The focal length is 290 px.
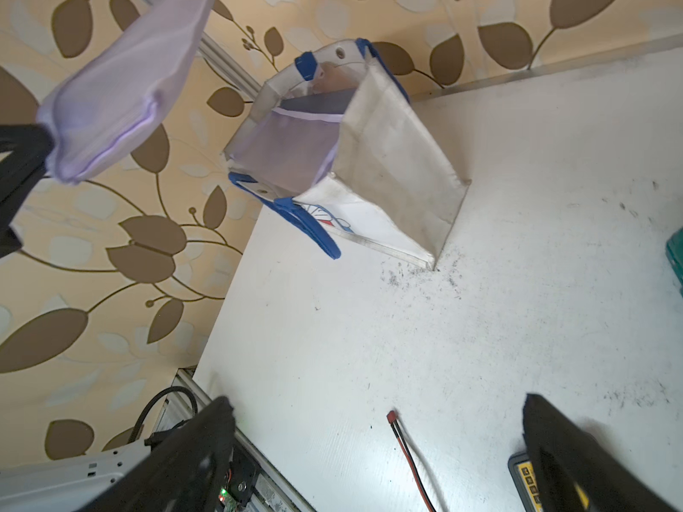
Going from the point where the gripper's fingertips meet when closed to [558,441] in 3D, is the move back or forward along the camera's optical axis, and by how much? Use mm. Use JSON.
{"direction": "back", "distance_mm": 23}

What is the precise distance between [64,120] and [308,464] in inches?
19.68

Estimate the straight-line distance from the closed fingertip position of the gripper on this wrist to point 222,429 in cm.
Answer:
4.8

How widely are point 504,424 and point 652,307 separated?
7.71 inches

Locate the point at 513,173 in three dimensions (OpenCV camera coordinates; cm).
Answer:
(25.7, -11.4, 40.1)

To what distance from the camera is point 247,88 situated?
2.821 ft

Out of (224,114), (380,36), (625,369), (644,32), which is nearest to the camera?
(625,369)

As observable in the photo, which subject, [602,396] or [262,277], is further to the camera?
[262,277]

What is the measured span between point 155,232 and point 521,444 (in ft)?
2.788

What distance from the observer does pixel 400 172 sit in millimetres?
372

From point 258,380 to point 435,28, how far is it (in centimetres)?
70.0

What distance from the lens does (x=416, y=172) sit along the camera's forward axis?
1.266 ft

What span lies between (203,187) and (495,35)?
29.98 inches

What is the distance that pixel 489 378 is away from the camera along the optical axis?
1.133 ft

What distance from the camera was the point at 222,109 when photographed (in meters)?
0.850

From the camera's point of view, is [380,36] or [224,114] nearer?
[380,36]

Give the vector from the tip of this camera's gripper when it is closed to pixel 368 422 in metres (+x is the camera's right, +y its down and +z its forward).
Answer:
(0.032, 0.184, 0.338)

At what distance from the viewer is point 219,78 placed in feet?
2.735

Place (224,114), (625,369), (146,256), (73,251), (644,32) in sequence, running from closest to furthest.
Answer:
(625,369) < (644,32) < (73,251) < (146,256) < (224,114)

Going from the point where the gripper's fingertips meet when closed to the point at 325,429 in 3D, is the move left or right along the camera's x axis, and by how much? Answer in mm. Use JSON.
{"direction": "left", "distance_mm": 34}

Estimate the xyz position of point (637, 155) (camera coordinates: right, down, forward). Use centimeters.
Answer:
(36.0, -11.5, 31.0)

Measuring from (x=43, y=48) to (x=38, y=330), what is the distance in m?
0.514

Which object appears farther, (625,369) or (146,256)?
(146,256)

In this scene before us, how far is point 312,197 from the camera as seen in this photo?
32.3 centimetres

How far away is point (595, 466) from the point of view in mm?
62

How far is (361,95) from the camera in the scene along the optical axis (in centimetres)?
31.4

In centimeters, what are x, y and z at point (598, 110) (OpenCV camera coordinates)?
(35.0, -18.5, 35.1)
